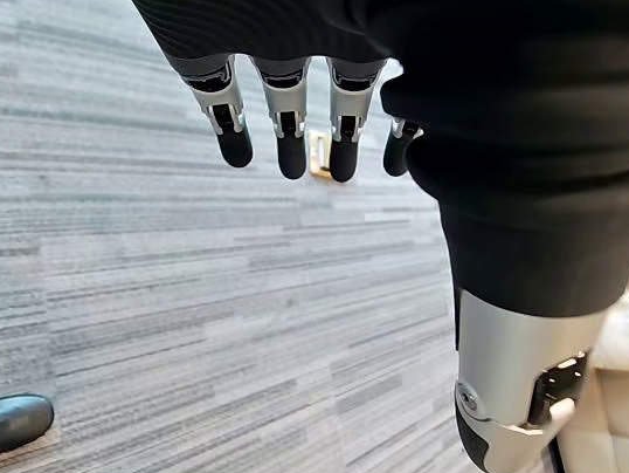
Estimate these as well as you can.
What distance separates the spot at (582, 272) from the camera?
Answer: The depth is 0.051m.
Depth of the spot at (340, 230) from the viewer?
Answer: I'd say 0.855m.
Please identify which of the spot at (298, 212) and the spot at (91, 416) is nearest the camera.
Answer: The spot at (91, 416) is the nearer one.
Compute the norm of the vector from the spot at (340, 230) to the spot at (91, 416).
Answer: 0.575m
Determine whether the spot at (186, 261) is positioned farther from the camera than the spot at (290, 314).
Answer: no
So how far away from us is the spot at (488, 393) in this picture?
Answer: 0.071m, roughly.
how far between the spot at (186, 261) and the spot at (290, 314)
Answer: Roughly 0.231m in a straight line.
